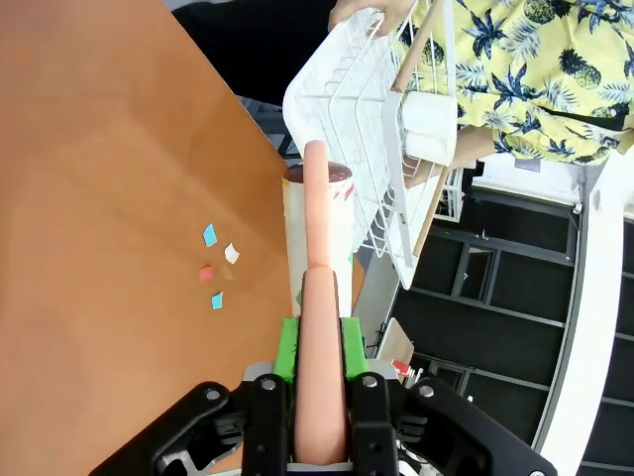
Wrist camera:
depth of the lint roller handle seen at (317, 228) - 6.3 inches
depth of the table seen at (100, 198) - 12.8 inches
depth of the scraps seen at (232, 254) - 21.1 inches
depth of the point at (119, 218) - 13.8 inches
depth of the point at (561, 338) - 158.9 inches
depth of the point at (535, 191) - 183.1 inches
